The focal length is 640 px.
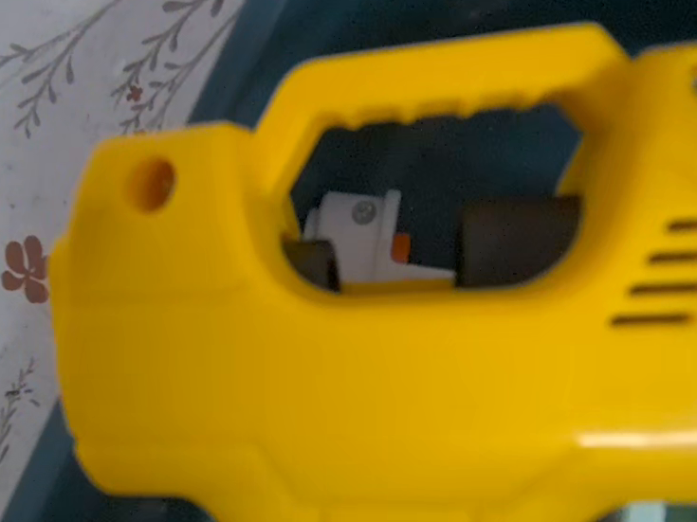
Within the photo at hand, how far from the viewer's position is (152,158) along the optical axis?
6.7cm

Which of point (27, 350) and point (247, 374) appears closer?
point (247, 374)

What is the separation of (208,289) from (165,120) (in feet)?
0.34

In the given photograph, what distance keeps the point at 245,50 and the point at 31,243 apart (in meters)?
0.10

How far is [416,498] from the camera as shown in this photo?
60 millimetres

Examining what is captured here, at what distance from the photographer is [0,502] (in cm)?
15.6

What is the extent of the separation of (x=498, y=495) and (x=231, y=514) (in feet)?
0.09

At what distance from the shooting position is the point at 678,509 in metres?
0.08

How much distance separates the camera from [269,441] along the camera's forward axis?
0.199 ft

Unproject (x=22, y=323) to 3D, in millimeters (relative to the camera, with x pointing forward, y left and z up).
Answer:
(160, 87, -16)

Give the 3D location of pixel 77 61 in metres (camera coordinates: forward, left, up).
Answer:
(0.163, 0.069, 0.046)

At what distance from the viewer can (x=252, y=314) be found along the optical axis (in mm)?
62

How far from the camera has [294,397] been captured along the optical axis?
61mm

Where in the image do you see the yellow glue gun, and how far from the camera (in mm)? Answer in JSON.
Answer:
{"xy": [402, 388], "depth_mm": 60}

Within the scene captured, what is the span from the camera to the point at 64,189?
16.0 cm

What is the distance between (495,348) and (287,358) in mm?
19

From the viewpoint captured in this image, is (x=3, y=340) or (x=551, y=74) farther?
(x=3, y=340)

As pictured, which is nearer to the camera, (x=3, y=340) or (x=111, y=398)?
(x=111, y=398)
